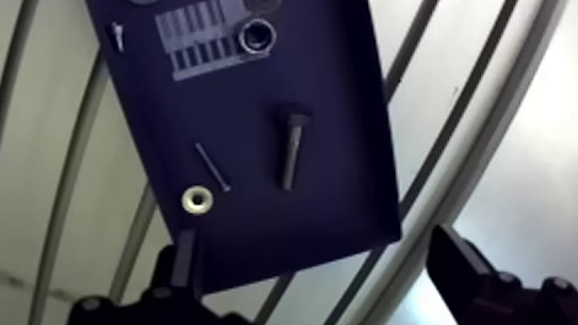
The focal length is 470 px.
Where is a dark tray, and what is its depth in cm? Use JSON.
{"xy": [211, 98], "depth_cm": 24.3}
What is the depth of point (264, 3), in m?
0.223
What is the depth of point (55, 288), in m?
0.297
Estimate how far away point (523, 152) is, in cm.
26.3
